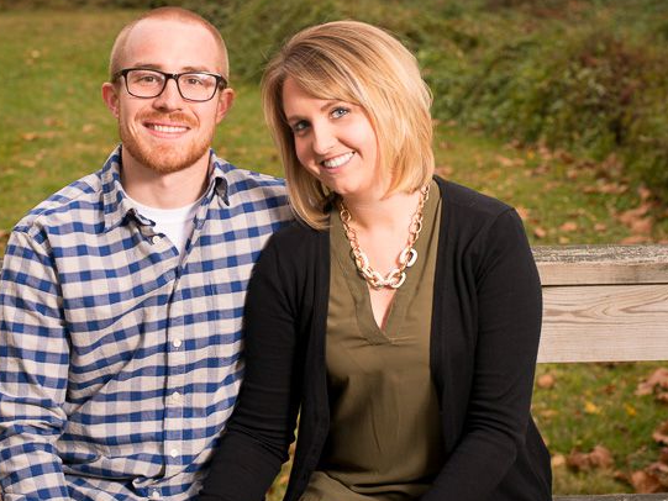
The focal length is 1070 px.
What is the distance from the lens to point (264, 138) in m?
11.2

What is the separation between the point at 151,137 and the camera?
94.8 inches

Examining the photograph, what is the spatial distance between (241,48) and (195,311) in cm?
1346

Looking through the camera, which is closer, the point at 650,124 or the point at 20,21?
the point at 650,124

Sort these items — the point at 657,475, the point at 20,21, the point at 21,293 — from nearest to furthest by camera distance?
the point at 21,293
the point at 657,475
the point at 20,21

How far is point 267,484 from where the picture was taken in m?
2.41

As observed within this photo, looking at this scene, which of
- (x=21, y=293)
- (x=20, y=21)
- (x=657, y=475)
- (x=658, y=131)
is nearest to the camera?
(x=21, y=293)

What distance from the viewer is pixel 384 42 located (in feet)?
7.61

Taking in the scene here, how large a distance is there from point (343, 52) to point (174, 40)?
41cm

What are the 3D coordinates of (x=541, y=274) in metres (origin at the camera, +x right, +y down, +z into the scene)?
(0.51, 0.06, 2.68)

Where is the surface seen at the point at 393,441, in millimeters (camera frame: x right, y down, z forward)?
(128, 416, 2372)

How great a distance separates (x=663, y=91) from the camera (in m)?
9.12

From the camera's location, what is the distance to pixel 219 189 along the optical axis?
249 cm

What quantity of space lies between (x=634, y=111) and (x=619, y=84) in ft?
2.15

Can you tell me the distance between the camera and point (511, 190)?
8959 millimetres

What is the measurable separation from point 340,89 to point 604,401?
3.49 m

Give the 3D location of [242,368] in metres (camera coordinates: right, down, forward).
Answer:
(-0.21, 0.27, 2.48)

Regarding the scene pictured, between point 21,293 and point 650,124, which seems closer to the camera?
point 21,293

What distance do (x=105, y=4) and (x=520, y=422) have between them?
2255cm

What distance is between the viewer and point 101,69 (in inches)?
600

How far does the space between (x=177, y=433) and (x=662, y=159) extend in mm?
6446

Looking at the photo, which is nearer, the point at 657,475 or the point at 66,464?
the point at 66,464

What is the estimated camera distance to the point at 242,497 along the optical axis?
236cm
